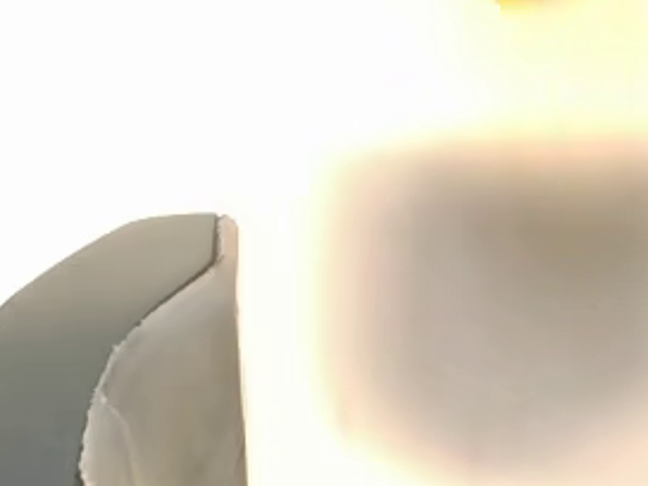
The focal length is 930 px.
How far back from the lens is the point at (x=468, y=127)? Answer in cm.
23.7 cm.
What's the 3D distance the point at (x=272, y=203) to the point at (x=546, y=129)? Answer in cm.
7.1 cm.
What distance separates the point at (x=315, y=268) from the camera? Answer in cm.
25.3 cm.
